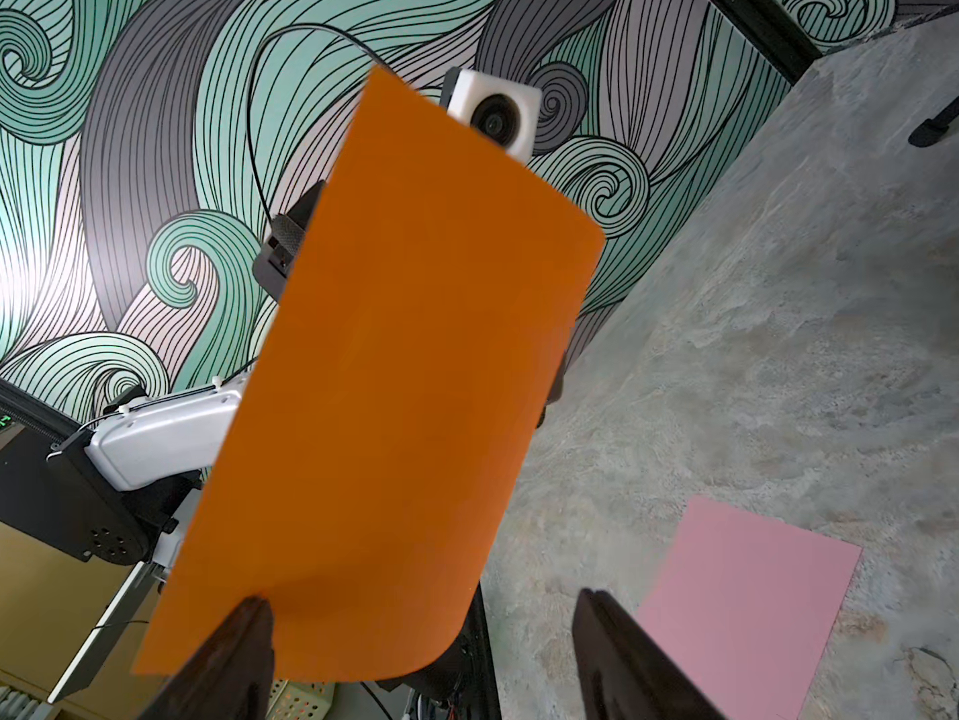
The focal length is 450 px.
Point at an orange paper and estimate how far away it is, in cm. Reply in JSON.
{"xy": [405, 352], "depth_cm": 9.3}
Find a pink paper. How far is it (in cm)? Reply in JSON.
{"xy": [741, 607], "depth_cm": 29.6}
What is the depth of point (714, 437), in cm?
38.7
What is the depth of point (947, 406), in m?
0.257
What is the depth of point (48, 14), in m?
0.573
